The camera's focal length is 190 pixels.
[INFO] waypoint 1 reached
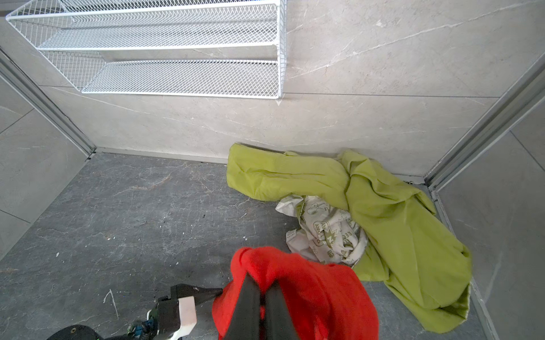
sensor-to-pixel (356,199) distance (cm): 36.6
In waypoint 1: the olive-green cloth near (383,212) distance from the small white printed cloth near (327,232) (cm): 11.2
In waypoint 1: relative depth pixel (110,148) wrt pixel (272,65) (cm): 35.9
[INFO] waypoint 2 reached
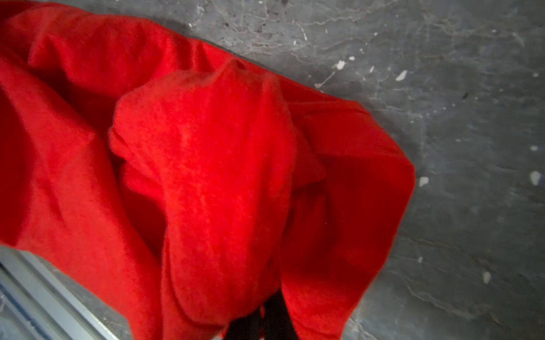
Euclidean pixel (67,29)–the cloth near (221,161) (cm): 12.9
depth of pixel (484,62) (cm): 10.6
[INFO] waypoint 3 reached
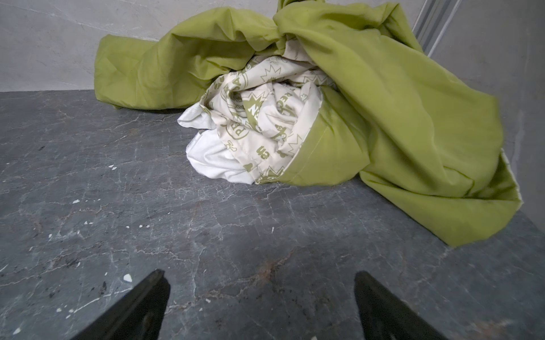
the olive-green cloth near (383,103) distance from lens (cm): 15.1
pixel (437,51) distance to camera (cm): 35.3
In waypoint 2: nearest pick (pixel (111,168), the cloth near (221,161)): cloth near (221,161)
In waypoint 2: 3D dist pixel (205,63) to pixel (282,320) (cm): 14.8
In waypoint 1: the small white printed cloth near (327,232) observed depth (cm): 39.5
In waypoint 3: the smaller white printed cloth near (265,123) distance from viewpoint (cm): 18.8
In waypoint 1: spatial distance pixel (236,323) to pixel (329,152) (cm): 54.4
